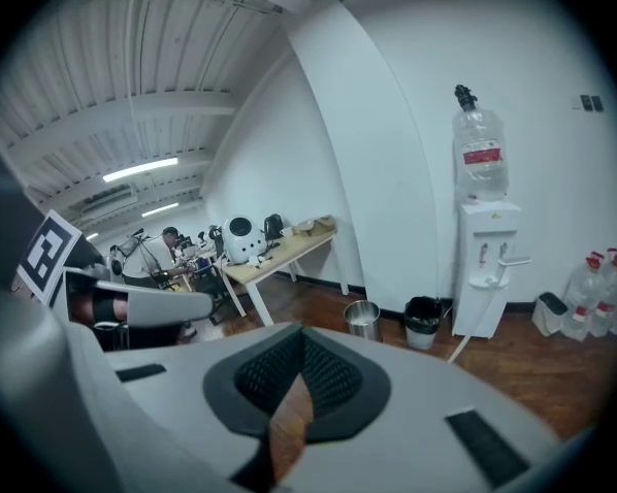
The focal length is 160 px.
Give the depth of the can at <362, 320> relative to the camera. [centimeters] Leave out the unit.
108.5
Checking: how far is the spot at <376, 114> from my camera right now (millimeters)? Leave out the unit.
678
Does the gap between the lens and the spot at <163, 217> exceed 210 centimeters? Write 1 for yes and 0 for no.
1
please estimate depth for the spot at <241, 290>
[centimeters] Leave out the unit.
241.8
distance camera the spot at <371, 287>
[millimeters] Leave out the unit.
1176
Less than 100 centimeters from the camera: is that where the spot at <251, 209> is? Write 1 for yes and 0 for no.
0
